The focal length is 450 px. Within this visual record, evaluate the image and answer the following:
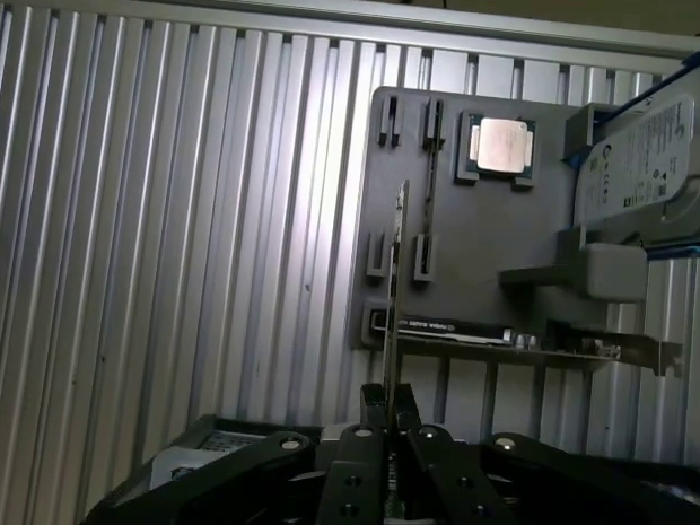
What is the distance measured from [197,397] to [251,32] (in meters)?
0.31

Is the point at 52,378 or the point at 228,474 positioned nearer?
the point at 228,474

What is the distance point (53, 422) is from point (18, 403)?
0.108ft

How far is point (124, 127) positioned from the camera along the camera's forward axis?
37.5cm

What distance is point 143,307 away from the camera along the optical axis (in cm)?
36.2

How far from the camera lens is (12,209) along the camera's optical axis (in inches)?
14.56

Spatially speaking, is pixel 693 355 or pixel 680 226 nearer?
pixel 680 226

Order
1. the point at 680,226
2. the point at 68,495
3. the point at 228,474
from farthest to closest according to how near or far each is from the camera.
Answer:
the point at 68,495, the point at 680,226, the point at 228,474

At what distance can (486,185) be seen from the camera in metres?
0.36

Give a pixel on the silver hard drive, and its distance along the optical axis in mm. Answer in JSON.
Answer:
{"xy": [652, 163], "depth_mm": 270}

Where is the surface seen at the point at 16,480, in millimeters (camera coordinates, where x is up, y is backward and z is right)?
(-174, -348, -266)

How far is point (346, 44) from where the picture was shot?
381 mm

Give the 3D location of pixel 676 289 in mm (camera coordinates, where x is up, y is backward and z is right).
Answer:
(-23, -367, 273)

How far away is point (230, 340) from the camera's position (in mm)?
360

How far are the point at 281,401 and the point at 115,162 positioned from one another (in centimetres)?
24.3

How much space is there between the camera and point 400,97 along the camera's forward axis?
1.139 ft

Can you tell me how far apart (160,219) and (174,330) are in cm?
9.2

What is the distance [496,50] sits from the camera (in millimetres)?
380
